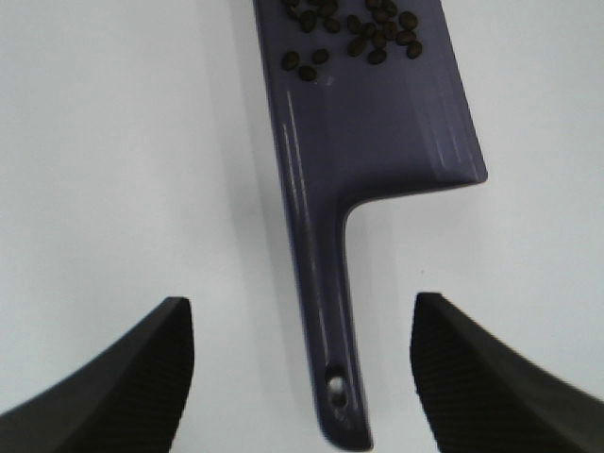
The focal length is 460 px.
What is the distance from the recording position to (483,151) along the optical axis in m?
0.281

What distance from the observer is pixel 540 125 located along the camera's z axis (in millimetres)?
282

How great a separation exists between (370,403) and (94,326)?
0.175 m

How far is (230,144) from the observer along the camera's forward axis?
0.888 feet

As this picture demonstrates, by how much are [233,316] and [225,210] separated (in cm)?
6.5

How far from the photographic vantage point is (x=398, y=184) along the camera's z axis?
0.912ft

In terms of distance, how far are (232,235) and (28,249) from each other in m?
0.117

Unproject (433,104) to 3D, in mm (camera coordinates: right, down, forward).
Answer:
(78, -60, 275)

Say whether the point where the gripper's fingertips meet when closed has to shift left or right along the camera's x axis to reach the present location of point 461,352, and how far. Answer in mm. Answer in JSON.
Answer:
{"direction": "right", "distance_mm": 31}

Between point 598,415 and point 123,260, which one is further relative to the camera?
point 123,260

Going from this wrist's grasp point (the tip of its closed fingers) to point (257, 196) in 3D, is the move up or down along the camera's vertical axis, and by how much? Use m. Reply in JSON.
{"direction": "up", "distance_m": 0.037}

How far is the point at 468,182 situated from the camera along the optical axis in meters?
0.282

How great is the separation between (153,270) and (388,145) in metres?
0.158

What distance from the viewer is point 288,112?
268 millimetres

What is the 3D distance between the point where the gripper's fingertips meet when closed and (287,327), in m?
0.171

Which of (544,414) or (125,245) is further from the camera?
(125,245)

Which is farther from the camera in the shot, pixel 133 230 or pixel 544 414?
pixel 133 230

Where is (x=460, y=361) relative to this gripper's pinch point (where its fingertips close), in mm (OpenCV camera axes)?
(31, -1, -29)

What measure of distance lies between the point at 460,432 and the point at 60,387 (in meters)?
0.074

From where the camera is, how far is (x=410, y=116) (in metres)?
0.274

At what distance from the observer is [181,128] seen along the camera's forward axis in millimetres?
268

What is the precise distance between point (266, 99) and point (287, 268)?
0.101m

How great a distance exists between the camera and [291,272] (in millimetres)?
283

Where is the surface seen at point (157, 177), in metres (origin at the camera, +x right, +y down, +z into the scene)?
(-0.083, -0.016, 0.271)

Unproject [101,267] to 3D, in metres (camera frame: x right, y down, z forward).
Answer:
(-0.117, 0.036, 0.276)
